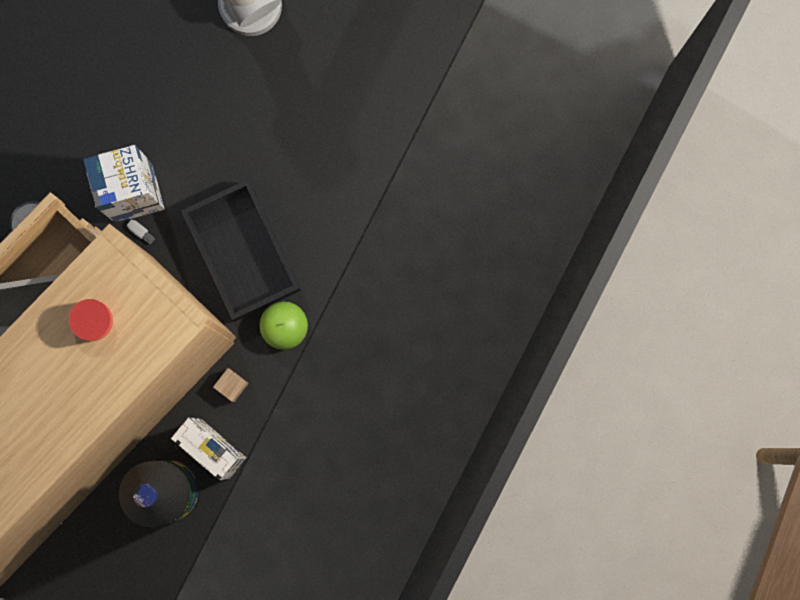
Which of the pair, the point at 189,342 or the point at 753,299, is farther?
the point at 753,299

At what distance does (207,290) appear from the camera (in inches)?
122.67

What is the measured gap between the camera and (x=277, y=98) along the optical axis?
10.286 ft

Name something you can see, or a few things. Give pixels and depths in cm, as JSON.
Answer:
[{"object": "bottle", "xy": [159, 492], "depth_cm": 281.3}, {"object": "box", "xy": [208, 448], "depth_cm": 291.7}]

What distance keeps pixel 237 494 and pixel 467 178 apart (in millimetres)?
688

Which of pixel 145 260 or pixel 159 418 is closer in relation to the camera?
pixel 145 260

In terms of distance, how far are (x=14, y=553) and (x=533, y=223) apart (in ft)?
4.117

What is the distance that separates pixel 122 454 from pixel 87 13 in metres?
0.652

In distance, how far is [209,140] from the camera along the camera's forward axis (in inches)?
123.26

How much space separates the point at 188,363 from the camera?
9.280 feet

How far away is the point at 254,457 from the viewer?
3748mm

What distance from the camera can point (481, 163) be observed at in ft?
12.413

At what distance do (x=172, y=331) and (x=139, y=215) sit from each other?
1.626 ft

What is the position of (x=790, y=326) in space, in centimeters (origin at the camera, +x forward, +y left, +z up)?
(376.4, -68.7, -4.7)

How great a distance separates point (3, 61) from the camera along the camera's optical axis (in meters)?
3.139

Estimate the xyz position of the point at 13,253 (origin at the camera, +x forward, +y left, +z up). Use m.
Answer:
(2.692, 0.486, 0.059)

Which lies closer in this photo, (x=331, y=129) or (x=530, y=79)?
(x=331, y=129)

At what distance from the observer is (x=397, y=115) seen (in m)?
3.133
